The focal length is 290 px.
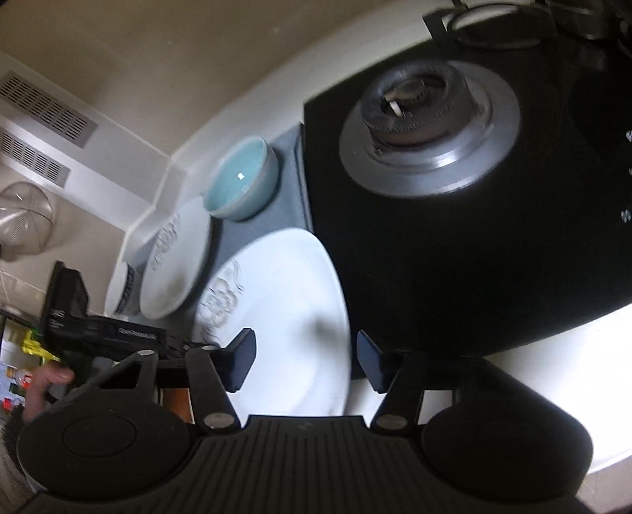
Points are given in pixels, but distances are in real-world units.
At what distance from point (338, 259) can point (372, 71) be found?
0.294m

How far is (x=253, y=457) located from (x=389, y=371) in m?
0.057

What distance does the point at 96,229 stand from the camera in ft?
1.851

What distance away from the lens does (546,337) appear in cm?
13.6

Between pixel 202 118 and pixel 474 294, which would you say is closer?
pixel 474 294

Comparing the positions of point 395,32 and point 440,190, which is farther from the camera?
point 395,32

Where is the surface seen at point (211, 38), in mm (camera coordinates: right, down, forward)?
(-164, -387, 378)

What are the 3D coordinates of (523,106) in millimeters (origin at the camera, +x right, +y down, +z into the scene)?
(203, -147, 189)

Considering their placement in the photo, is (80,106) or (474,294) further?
(80,106)

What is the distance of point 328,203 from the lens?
0.298 m

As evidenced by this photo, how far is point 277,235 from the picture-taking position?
0.280 m

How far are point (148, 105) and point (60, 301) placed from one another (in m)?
0.457

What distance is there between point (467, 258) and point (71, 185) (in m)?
0.707

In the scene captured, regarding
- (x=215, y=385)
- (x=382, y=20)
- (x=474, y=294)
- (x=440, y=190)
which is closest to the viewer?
(x=215, y=385)

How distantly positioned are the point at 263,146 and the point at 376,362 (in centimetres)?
32.5

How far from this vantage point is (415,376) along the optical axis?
0.074 m

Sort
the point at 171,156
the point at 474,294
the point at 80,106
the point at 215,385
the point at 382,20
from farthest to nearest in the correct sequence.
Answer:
1. the point at 171,156
2. the point at 80,106
3. the point at 382,20
4. the point at 474,294
5. the point at 215,385

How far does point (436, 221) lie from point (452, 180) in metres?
0.039

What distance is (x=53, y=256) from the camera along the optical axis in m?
0.459

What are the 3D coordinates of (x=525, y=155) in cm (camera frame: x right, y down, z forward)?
(17.9, -8.8, 18.0)

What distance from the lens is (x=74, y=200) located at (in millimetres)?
510

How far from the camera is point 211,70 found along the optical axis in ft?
1.439

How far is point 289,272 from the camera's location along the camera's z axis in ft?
0.891
